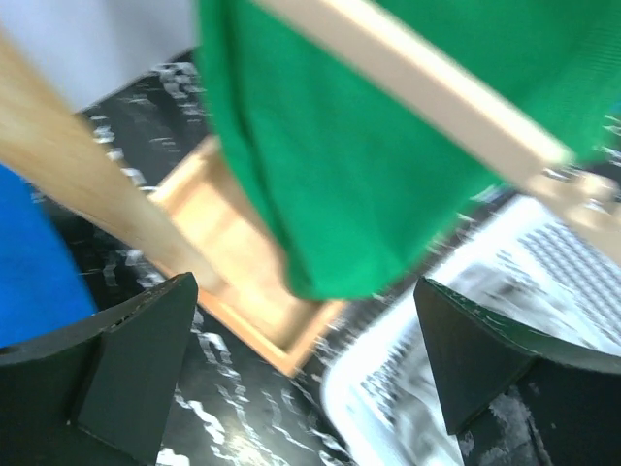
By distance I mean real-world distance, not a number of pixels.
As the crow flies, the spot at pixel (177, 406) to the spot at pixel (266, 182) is 260 mm.
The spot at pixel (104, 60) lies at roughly 447 mm from the camera.
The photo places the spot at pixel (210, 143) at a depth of 435 mm.
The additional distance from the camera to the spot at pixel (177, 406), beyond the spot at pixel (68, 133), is 327 mm.
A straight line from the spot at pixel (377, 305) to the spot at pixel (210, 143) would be 274 mm long.
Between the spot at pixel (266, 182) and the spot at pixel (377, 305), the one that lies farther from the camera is the spot at pixel (377, 305).
